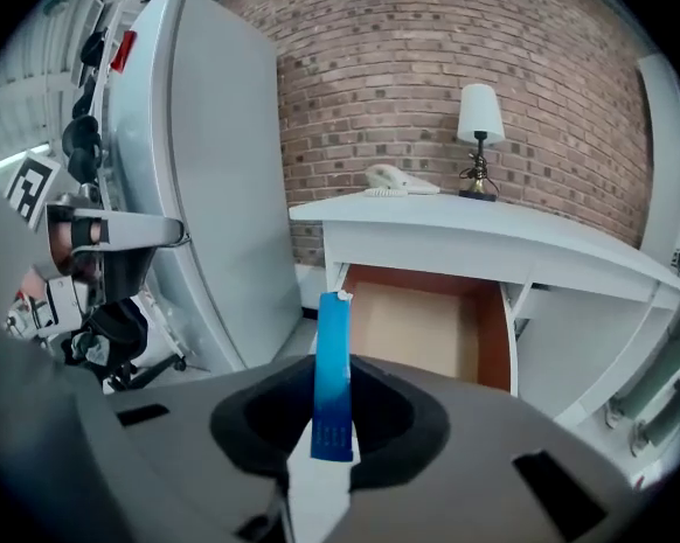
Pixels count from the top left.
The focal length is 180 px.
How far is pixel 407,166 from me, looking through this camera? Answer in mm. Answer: It's 611 mm away.
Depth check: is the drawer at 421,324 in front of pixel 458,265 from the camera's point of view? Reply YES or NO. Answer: NO
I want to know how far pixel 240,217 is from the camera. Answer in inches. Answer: Looks like 20.1 in.
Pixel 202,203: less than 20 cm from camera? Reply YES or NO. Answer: NO
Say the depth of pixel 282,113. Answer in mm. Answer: It's roughly 626 mm from the lens.
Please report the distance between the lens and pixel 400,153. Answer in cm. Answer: Looks like 59.5 cm.
